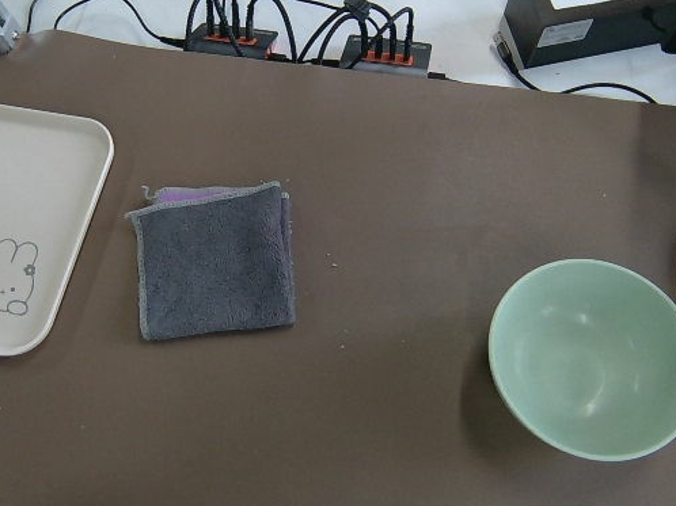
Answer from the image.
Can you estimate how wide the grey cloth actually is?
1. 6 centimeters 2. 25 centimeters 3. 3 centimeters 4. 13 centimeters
4. 13 centimeters
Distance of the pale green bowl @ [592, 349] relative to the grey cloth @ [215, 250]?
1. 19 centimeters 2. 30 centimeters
2. 30 centimeters
